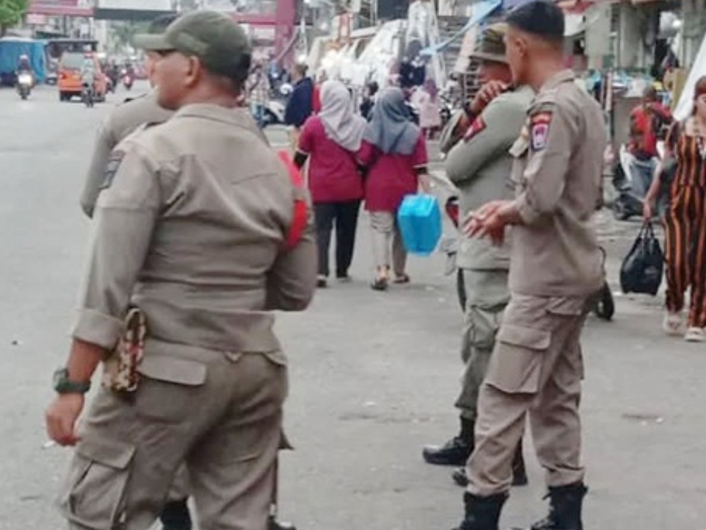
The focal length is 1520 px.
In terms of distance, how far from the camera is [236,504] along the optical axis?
3.72m

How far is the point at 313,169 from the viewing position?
1122 cm

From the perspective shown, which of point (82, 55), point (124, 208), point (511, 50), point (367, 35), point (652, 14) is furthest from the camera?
point (82, 55)

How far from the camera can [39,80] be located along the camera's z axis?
7503 cm

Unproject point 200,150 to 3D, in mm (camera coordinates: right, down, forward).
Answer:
(-351, -263, 3502)

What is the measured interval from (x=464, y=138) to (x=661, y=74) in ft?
53.3

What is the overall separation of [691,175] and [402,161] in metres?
2.70

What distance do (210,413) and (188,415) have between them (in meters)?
0.06

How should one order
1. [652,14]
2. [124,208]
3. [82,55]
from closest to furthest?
[124,208] → [652,14] → [82,55]

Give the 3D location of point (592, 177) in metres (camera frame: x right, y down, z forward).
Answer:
(0.78, -0.29, 4.99)

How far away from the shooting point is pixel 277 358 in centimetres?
371

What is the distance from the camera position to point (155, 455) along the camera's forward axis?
3556mm

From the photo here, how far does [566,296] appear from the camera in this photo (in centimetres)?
494

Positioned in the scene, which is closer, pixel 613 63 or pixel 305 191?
pixel 305 191

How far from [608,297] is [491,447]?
5289 millimetres

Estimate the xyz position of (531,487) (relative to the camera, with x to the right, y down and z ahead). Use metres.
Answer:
(0.71, 0.88, 6.04)

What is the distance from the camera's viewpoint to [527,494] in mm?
5939

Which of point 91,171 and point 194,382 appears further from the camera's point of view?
point 91,171

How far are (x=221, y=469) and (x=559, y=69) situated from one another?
202 cm

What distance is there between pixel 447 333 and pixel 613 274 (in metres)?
3.22

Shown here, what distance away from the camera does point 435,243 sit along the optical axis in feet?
31.9

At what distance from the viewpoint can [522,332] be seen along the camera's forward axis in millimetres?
4925

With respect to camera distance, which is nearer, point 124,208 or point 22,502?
point 124,208
